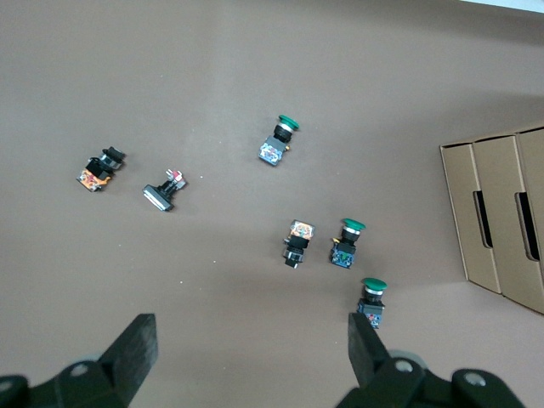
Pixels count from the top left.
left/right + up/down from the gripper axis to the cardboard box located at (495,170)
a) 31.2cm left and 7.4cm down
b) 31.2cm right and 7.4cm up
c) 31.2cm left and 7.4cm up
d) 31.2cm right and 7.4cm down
b) 31.2cm right and 7.4cm up
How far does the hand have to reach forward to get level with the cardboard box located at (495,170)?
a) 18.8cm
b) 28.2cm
b) 28.2cm
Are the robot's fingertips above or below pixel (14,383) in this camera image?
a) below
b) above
b) above
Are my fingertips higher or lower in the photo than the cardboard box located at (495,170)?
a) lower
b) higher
a) lower
